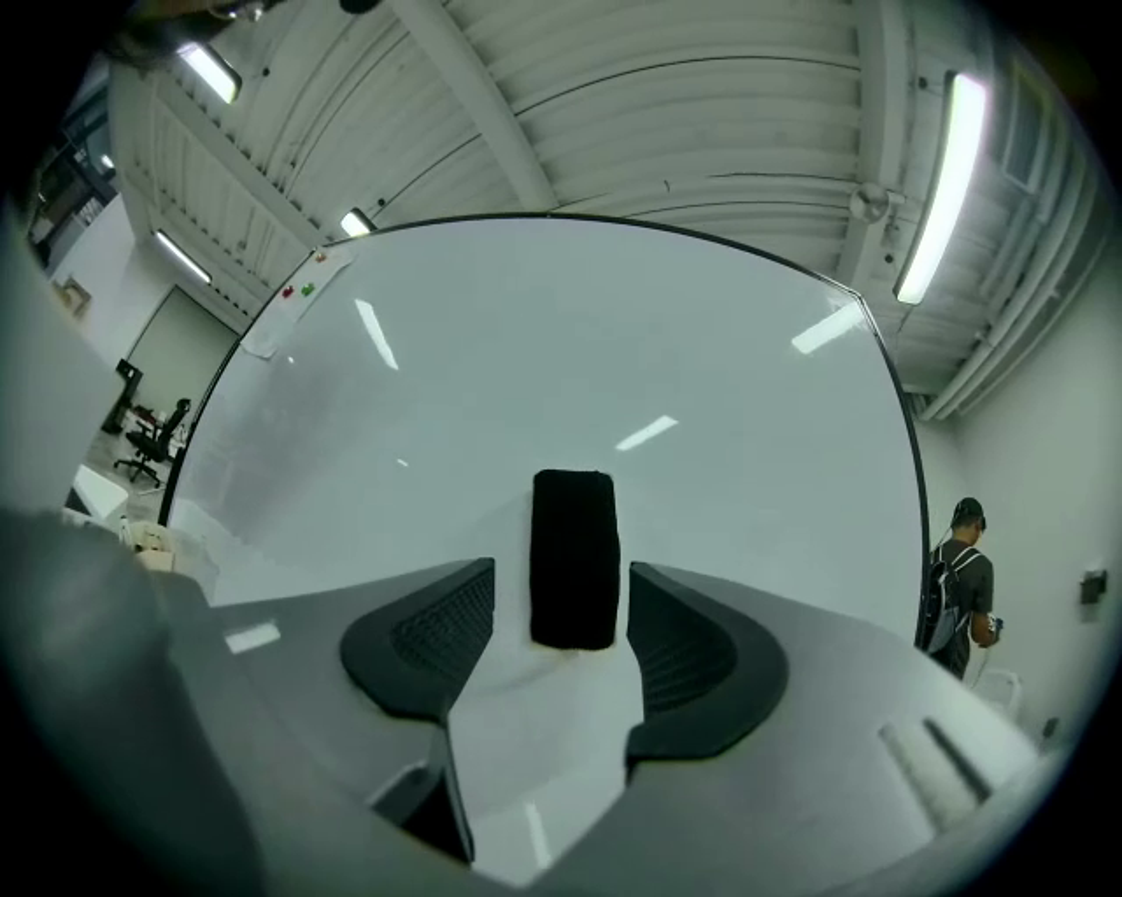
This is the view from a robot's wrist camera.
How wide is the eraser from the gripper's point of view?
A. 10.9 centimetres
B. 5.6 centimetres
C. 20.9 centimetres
B
